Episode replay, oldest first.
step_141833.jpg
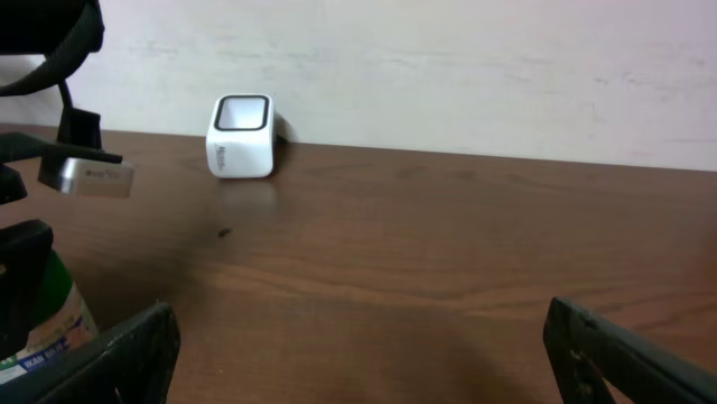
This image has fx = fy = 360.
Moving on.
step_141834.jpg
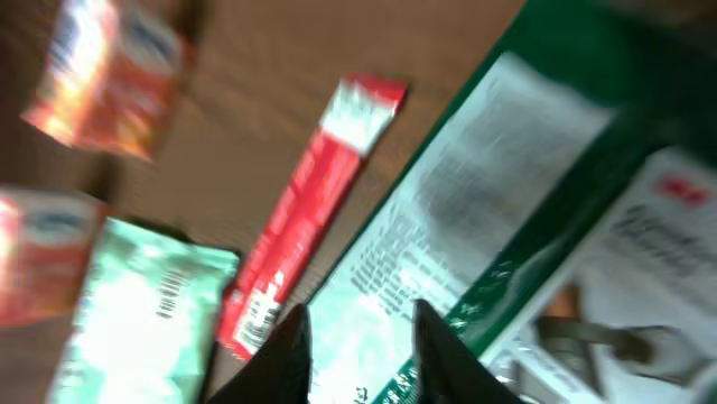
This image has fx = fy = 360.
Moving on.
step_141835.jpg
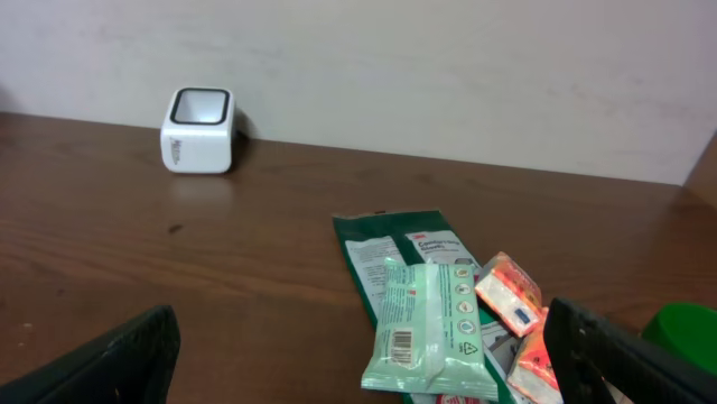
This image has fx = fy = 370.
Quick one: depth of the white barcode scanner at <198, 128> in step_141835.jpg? 0.472 meters
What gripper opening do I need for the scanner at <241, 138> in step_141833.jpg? 0.090 meters
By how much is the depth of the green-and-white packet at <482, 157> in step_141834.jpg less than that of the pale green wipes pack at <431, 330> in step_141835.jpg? 0.105 meters
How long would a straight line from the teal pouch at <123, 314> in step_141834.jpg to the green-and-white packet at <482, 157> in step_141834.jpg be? 0.198 meters
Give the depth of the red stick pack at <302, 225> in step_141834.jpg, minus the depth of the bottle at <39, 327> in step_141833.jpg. -0.039 meters
